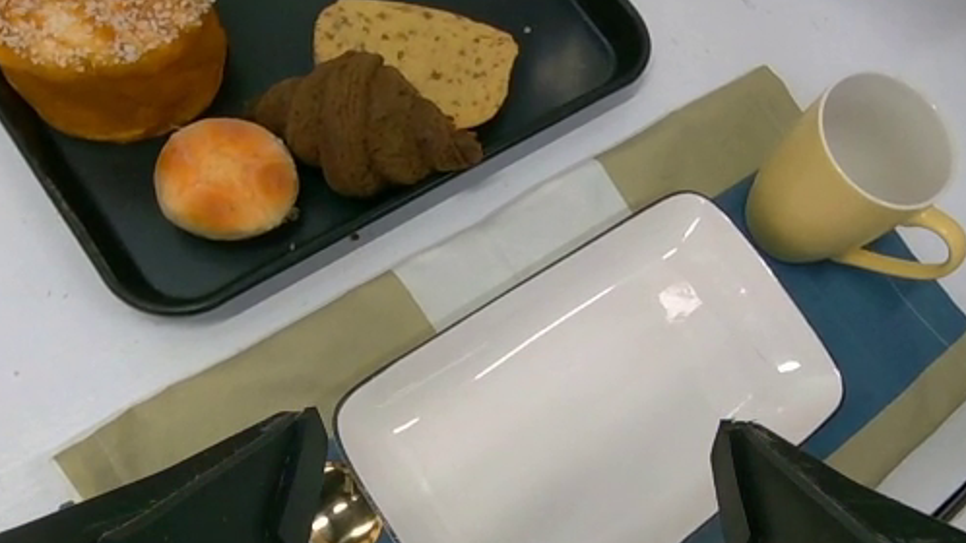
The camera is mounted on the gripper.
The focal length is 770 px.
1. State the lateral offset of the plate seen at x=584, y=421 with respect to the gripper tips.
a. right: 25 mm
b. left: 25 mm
a
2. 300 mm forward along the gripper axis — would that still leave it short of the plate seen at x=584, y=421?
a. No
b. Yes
a
